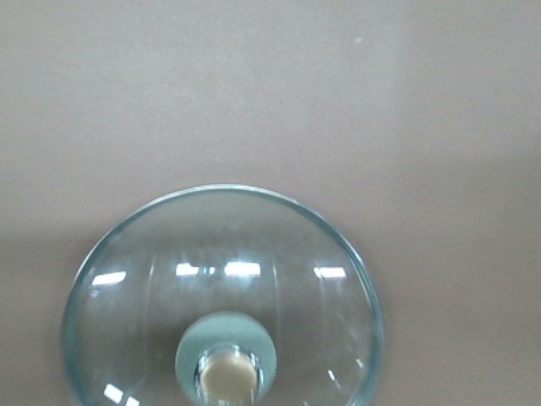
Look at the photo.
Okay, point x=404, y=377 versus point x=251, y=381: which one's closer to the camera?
point x=251, y=381
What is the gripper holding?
Nothing that can be seen
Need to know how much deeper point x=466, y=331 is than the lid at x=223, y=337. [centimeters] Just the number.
6.6
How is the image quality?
Slightly soft and grainy
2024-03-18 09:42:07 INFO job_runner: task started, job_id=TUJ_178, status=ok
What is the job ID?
TUJ_178
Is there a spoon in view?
No, there is no spoon in view.
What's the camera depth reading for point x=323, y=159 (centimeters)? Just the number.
38.4
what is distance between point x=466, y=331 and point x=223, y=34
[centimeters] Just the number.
29.1
